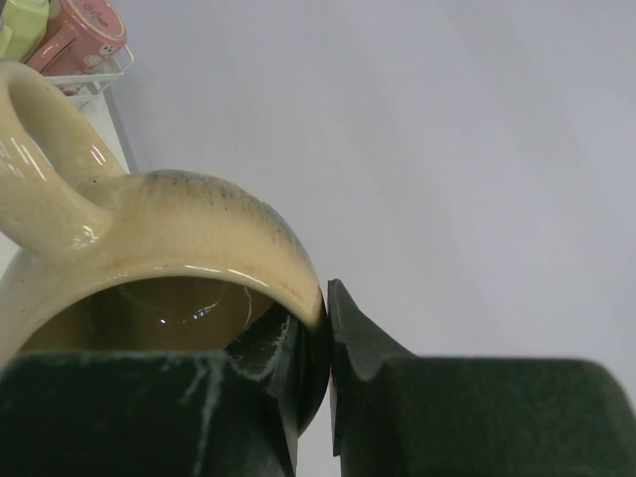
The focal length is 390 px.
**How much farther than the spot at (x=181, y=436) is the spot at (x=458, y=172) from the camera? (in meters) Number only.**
0.422

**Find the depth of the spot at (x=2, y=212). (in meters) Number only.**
0.081

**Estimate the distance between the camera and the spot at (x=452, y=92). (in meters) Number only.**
0.455

